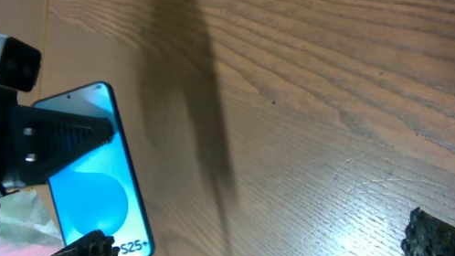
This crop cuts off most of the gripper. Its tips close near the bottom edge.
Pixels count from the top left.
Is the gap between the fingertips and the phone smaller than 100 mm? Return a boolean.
false

